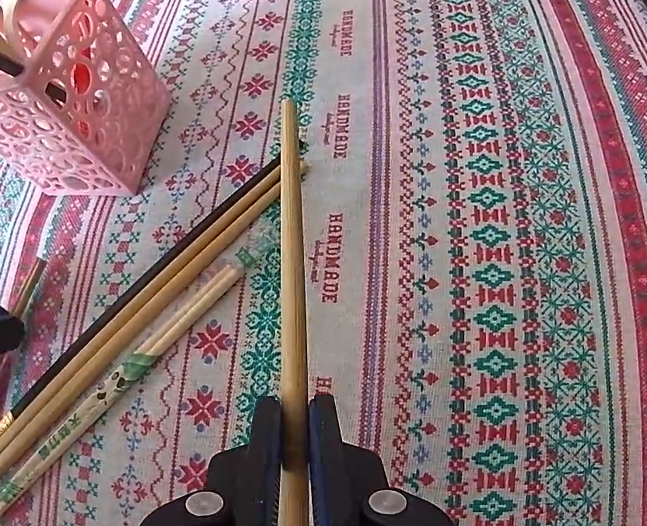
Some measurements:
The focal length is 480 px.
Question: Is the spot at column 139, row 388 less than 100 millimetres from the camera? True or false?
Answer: false

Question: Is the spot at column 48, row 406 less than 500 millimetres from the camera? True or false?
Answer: true

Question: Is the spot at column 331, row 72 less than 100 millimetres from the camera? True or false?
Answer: false

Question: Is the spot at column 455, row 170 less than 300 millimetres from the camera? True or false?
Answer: true

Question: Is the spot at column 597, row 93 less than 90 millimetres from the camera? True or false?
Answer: false

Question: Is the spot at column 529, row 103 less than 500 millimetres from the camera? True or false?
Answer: true

